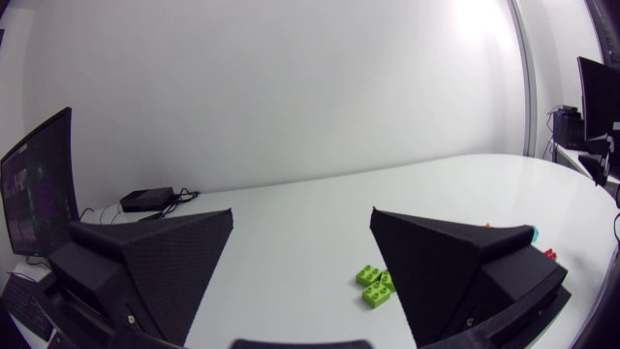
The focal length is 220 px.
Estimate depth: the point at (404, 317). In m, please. 0.221
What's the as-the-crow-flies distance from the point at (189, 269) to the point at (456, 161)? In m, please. 0.990
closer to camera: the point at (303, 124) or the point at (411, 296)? point at (411, 296)
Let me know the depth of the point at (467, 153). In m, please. 0.843
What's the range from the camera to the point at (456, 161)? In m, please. 0.760
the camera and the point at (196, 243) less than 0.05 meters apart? no
